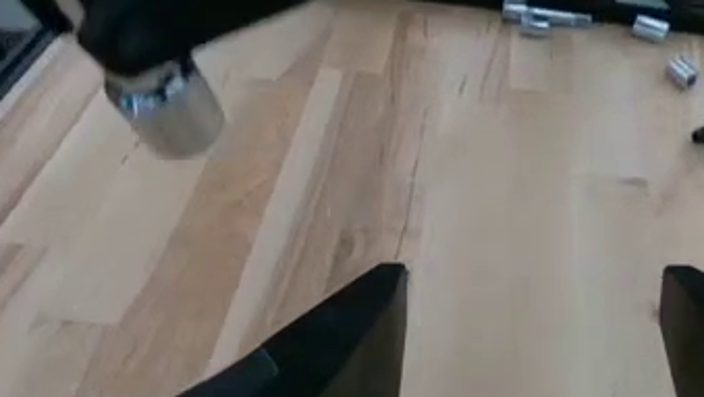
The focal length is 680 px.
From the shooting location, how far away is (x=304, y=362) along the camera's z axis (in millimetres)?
72

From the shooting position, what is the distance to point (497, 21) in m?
0.509

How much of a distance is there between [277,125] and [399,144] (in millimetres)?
78

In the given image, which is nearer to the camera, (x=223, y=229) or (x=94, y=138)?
(x=223, y=229)

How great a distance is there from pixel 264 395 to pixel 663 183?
38.3 centimetres

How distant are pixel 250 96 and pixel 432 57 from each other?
0.427ft

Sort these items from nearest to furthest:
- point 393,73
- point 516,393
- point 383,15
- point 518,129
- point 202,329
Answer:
point 516,393 < point 202,329 < point 518,129 < point 393,73 < point 383,15

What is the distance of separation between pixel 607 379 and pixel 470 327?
71mm

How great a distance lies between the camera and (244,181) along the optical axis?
40.5 centimetres

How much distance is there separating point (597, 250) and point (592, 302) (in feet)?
0.114

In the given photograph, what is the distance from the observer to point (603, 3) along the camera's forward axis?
0.495 meters

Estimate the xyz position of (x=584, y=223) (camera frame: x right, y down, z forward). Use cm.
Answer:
(13.4, 1.5, 37.4)

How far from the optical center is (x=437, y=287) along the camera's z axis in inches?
13.78

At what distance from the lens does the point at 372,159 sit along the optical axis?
414mm

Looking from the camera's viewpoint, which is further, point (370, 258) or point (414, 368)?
point (370, 258)

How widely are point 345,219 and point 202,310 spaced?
3.46 inches

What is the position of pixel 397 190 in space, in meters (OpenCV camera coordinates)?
(0.028, -0.005, 0.397)

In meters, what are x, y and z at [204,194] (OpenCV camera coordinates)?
(-0.081, -0.003, 0.399)

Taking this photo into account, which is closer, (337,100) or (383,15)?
(337,100)

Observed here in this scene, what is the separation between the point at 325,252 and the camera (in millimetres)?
369

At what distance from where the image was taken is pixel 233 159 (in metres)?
0.418

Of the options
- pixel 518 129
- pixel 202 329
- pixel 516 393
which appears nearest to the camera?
pixel 516 393

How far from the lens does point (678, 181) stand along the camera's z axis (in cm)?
39.2
